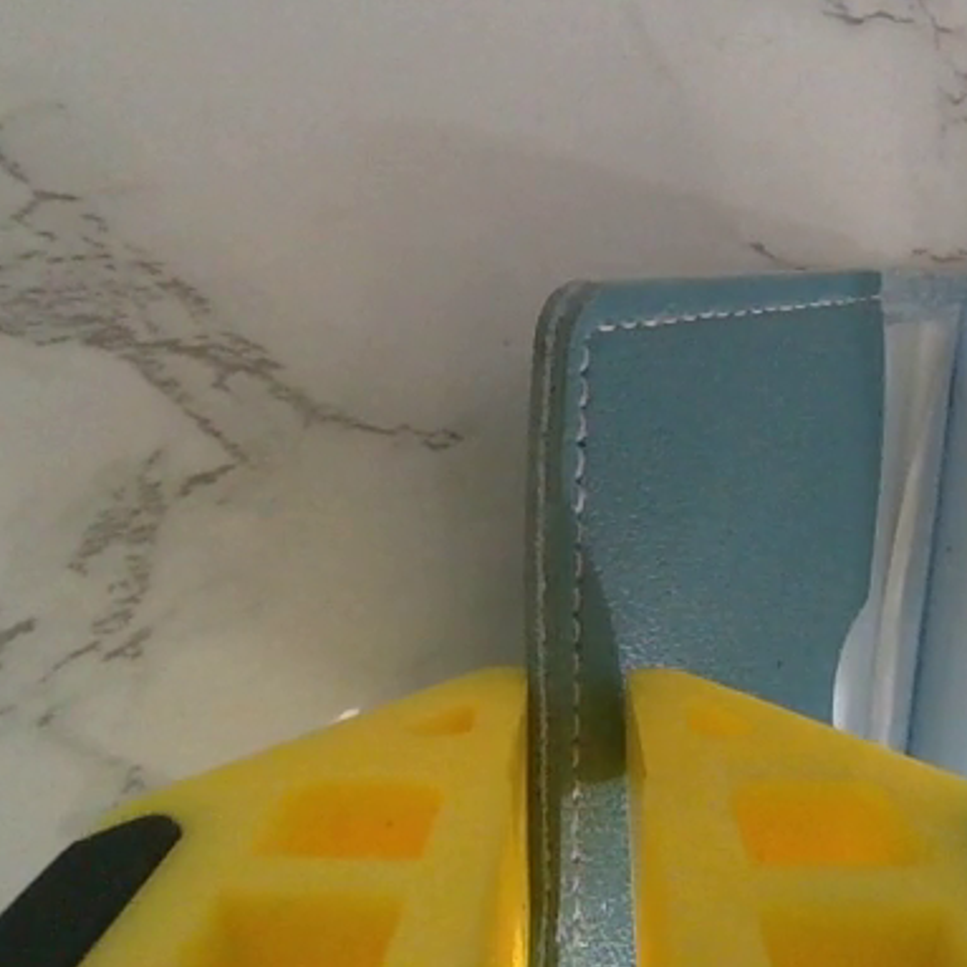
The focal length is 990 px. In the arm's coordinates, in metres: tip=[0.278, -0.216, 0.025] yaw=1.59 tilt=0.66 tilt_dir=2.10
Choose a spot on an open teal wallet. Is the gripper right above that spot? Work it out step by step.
Open teal wallet: pixel (728, 445)
Where the gripper would land: (582, 720)
Error right in the picture: about 0.021 m
Error up in the picture: about 0.024 m
Picture right, in the arm's axes = (cos(yaw), sin(yaw)) = (cos(1.59), sin(1.59)) = (-0.019, 1.000)
Picture up, in the arm's axes = (-sin(yaw), cos(yaw)) = (-1.000, -0.019)
Move = error right * picture right + error up * picture up = 0.021 * (-0.019, 1.000) + 0.024 * (-1.000, -0.019) = (-0.024, 0.021) m
Goal = tip + move = (0.278, -0.216) + (-0.024, 0.021) = (0.254, -0.195) m
Distance to move = sqrt((-0.024)^2 + 0.021^2) = 0.032 m
Lined up (within 0.02 m)? 0.032 >= 0.02, so no
